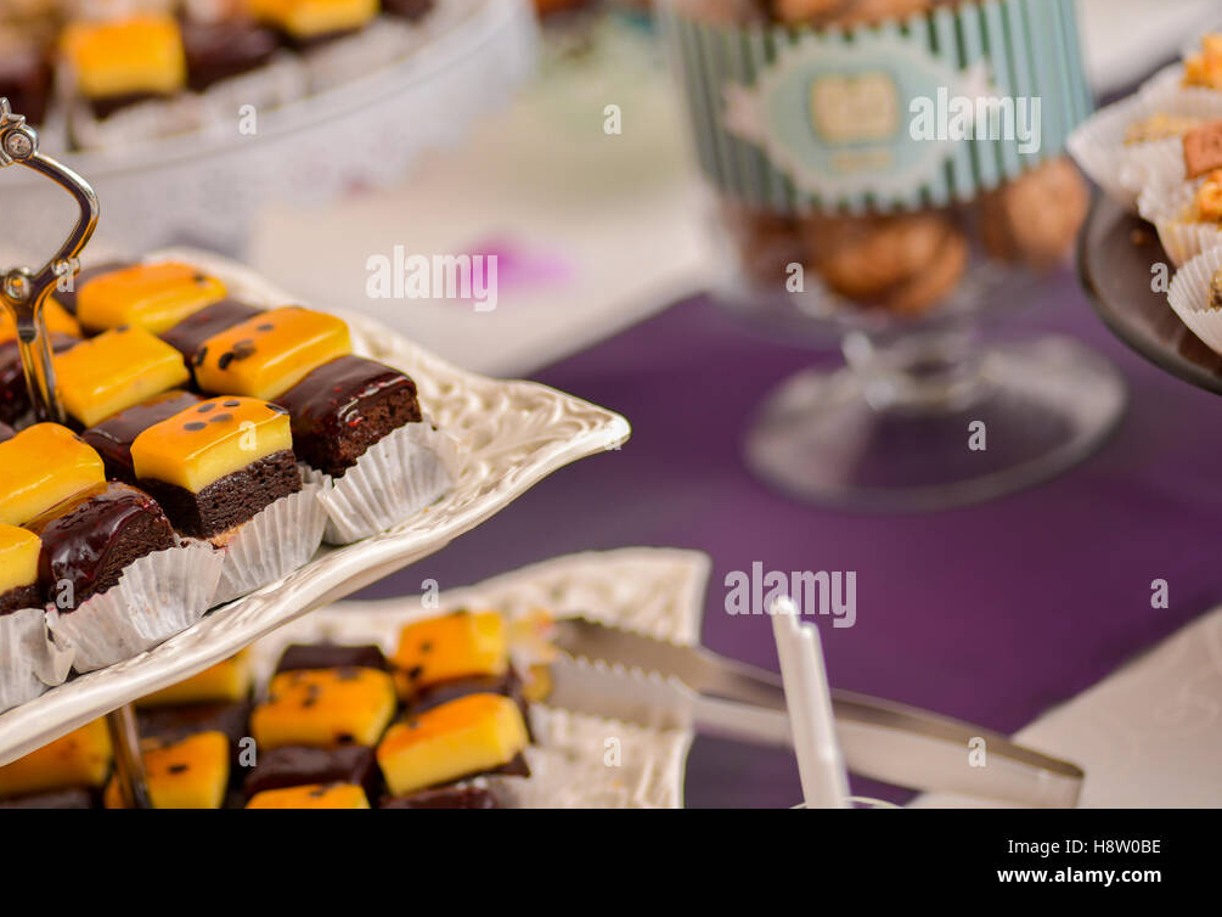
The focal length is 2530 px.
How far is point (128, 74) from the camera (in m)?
0.788
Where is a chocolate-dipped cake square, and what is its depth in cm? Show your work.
Location: (217, 463)
Edges: (136, 483), (293, 444)
Size in pixels = sqrt((293 - 136)^2 + (483 - 444)^2) = 162 px
True size: about 3.3 cm
Distance = focal length * true size / size in pixels = 2530 * 3.3 / 162 = 51.5 cm
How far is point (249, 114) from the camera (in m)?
0.791
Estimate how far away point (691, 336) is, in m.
0.871
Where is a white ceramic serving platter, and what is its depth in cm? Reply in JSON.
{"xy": [375, 620], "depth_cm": 70.2}
